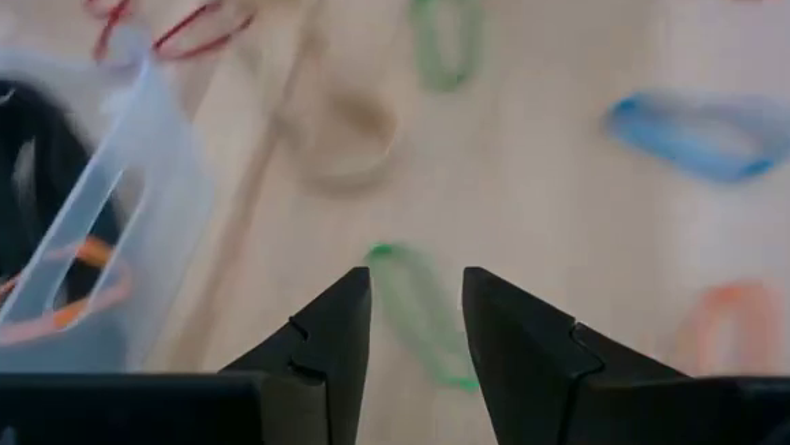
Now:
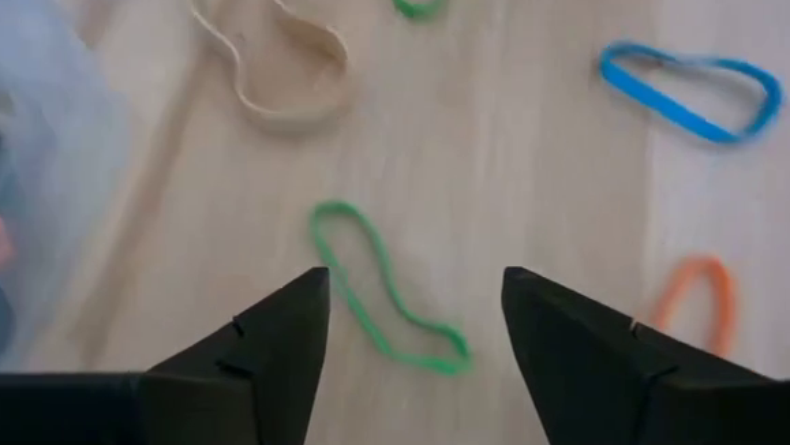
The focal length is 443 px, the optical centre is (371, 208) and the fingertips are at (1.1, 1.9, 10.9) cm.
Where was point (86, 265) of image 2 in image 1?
[181, 304]
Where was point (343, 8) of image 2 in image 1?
[386, 82]
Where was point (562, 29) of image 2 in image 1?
[576, 88]
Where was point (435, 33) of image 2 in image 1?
[464, 98]
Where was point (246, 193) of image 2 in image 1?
[311, 240]
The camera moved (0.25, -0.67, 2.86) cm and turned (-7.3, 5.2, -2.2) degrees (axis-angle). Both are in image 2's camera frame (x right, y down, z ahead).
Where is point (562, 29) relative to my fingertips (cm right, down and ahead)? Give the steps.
In image 1: (576, 88)
Lens distortion: small
With the camera's turn undone = (576, 88) rotated by (7.3, -5.2, 2.2) degrees = (542, 38)
Disparity in x = 542 − 562 = -20 px
Pixels from centre = 542 − 371 = 171 px
Depth = (focal length × move right − pixels from centre × move ahead) ÷ disparity = (443 × 0.25 − 171 × 2.86) ÷ (-20) = (110.75 − 489.06) ÷ (-20) = -378.31 ÷ (-20) = 18.9 cm
Right of the camera = (x − centre x) × depth ÷ focal length = (562 − 371) × 18.9 ÷ 443 = 8.1 cm
Down from the camera = (y − centre y) × depth ÷ focal length = (29 − 208) × 18.9 ÷ 443 = -7.6 cm
From the fingertips = (right, down, depth) − fingertips = (8.1, -7.6, 18.9) − (1.1, 1.9, 10.9) = (7.0, -9.5, 8.0) cm
If I closed now, would that point be between the fingertips? no
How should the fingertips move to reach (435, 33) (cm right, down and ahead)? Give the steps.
In image 1: (464, 98)
Lens distortion: small
With the camera's turn undone = (464, 98) rotated by (7.3, -5.2, 2.2) degrees = (431, 41)
Disparity in y = 41 − 33 = 8 px, too small to triangulate
Estimated depth ≈ 19.1 cm
Right of the camera = (x − centre x) × depth ÷ focal length = (435 − 371) × 19.1 ÷ 443 = 2.8 cm
Down from the camera = (y − centre y) × depth ÷ focal length = (33 − 208) × 19.1 ÷ 443 = -7.5 cm
From the fingertips = (right, down, depth) − fingertips = (2.8, -7.5, 19.1) − (1.1, 1.9, 10.9) = (1.7, -9.4, 8.2) cm
If I closed now, would that point be between the fingertips? no
